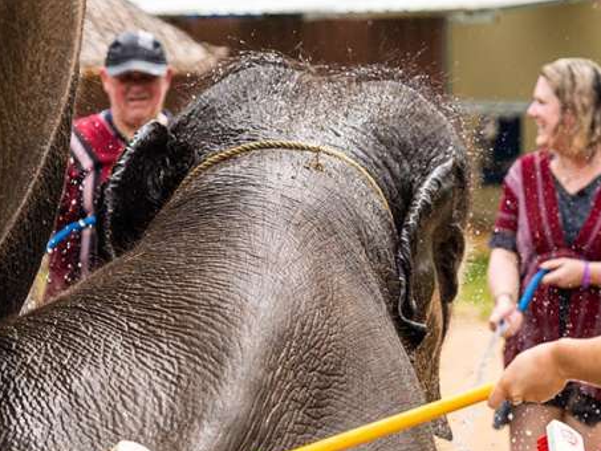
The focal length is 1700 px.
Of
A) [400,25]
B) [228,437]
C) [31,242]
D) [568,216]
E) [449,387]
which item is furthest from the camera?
[400,25]

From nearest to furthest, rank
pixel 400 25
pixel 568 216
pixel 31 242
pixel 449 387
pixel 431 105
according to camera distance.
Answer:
pixel 31 242, pixel 431 105, pixel 568 216, pixel 449 387, pixel 400 25

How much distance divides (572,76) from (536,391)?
3.32 metres

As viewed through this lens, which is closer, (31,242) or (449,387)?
(31,242)

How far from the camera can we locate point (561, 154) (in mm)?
5721

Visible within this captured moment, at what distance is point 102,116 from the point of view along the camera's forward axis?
5382 millimetres

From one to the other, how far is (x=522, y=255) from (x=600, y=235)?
32 centimetres

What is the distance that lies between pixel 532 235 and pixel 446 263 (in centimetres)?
261

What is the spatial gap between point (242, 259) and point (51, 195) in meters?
0.39

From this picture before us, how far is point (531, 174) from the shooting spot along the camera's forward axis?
5.77m

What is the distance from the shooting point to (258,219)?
2.38 meters

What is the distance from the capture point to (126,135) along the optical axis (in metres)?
5.40

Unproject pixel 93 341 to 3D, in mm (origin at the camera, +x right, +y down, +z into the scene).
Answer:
(-247, 139, 2042)

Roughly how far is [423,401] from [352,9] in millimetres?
13647

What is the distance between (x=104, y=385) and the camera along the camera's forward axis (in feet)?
6.41

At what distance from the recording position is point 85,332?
2.07 meters

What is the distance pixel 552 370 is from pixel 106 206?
766 mm

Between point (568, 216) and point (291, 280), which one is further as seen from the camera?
point (568, 216)

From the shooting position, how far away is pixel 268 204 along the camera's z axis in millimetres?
2428

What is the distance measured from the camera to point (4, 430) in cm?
187

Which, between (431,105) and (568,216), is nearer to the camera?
(431,105)

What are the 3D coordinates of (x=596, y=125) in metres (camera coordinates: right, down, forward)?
(0.99, -0.34, 5.68)

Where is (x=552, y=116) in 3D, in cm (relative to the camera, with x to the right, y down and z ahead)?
(85, -37, 569)
